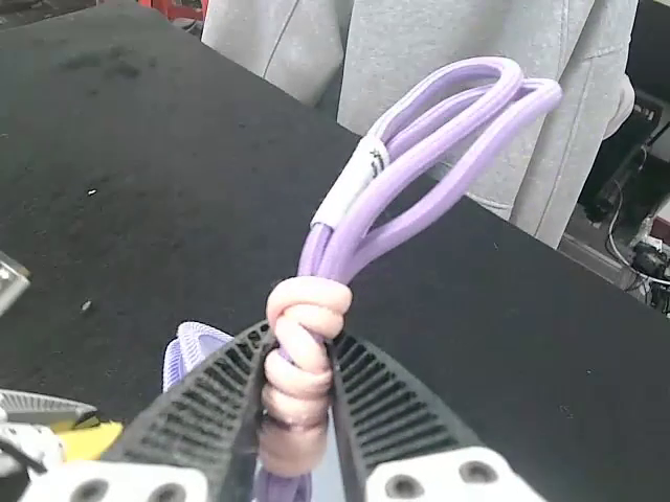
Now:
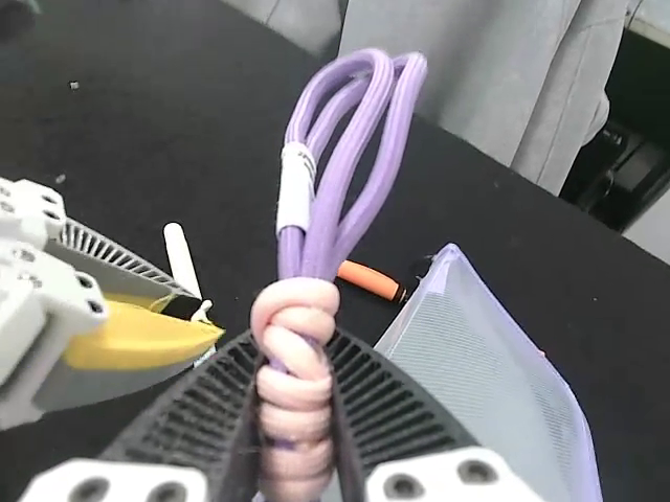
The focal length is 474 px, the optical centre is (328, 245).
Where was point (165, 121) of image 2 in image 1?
[177, 220]
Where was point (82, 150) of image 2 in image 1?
[104, 264]
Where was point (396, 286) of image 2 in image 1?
hidden
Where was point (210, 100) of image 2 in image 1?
[217, 189]
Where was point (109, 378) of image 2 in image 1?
out of view
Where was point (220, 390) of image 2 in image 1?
on the gripper
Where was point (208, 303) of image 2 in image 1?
hidden
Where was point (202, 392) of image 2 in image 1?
on the gripper
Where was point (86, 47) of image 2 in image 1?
[101, 144]
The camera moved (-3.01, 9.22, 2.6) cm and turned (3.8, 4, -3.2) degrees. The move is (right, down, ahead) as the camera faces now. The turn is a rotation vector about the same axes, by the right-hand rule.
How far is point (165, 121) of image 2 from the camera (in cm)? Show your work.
In image 1: (177, 220)
Lens distortion: small
With the camera's turn undone = (177, 220) rotated by (-3.8, -4, 3.2) degrees = (141, 242)
Shift in y = 242 - 121 = 121 px
Pixels from centre = 242 - 245 = -3 px
Depth = (focal length * move down - pixels from centre * move ahead) / shift = (474 * 9.22 - (-3) * 2.6) / 121 = (4370.28 - (-7.8)) / 121 = 4378.08 / 121 = 36.2 cm
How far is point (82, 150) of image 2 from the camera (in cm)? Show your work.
In image 1: (104, 264)
Lens distortion: small
With the camera's turn undone = (104, 264) rotated by (-3.8, -4, 3.2) degrees = (59, 283)
Shift in y = 283 - 150 = 133 px
Pixels from centre = 283 - 245 = 38 px
Depth = (focal length * move down - pixels from centre * move ahead) / shift = (474 * 9.22 - 38 * 2.6) / 133 = (4370.28 - 98.8) / 133 = 4271.48 / 133 = 32.1 cm
